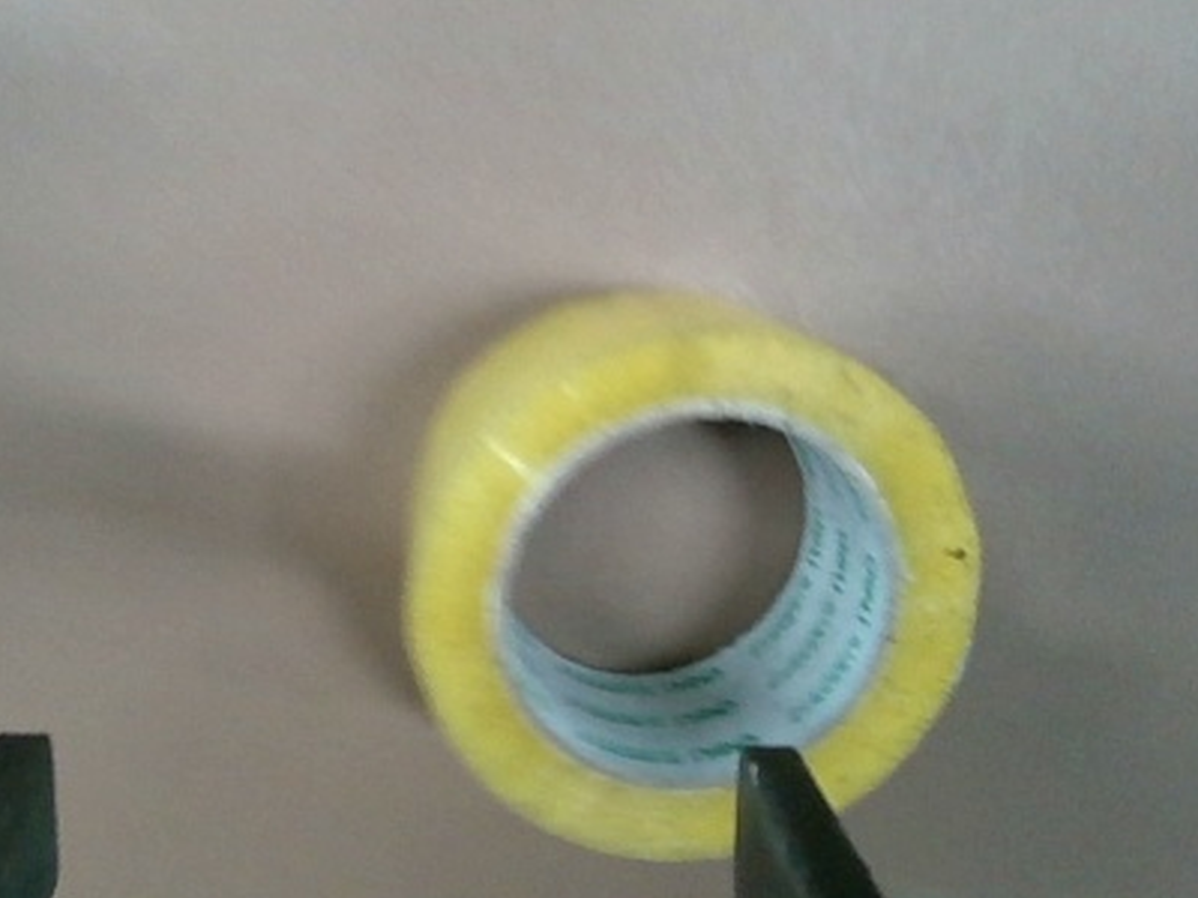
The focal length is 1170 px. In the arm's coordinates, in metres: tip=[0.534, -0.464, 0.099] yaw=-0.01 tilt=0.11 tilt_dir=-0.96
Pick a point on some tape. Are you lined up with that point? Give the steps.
Tape: pixel (618, 761)
Going straight down, the gripper lands at: (395, 565)
Offset right in the picture ≈ 0.043 m
Offset up in the picture ≈ -0.029 m
Picture right, in the arm's axes = (cos(yaw), sin(yaw)) = (cos(-0.01), sin(-0.01)) = (1.000, -0.010)
Picture up, in the arm's axes = (-sin(yaw), cos(yaw)) = (0.010, 1.000)
Move = offset right · picture right + offset up · picture up = 0.043 · (1.000, -0.010) + (-0.029) · (0.010, 1.000) = (0.043, -0.029) m
New position = tip + move = (0.534, -0.464) + (0.043, -0.029) = (0.577, -0.493) m
Distance to move = √(0.043² + (-0.029)²) = 0.052 m
Lined up (within 0.02 m)? 0.052 ≥ 0.02, so no
